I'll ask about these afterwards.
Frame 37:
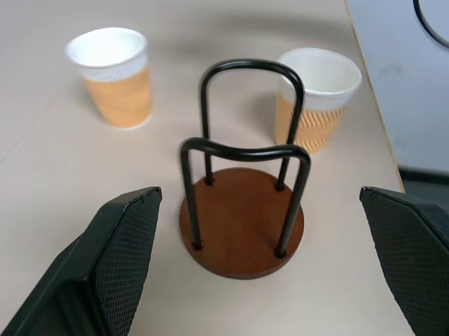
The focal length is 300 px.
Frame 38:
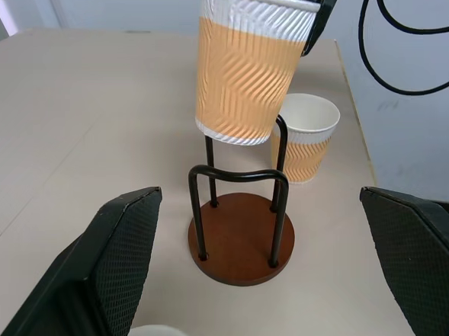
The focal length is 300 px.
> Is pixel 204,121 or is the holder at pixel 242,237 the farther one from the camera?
holder at pixel 242,237
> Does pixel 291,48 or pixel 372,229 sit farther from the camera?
pixel 291,48
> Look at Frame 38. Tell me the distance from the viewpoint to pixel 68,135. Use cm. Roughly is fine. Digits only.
43
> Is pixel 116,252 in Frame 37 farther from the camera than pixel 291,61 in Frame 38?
No
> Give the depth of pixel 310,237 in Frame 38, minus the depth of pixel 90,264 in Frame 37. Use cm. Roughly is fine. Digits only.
24
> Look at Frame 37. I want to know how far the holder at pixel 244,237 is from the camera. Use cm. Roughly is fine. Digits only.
24
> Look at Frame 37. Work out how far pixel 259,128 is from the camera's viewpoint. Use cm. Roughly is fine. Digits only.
33
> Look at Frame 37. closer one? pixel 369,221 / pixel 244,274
pixel 369,221
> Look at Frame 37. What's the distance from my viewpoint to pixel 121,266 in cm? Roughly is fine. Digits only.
7
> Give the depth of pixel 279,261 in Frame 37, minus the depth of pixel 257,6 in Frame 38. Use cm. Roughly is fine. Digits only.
7
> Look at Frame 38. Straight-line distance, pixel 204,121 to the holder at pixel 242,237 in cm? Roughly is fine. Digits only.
13
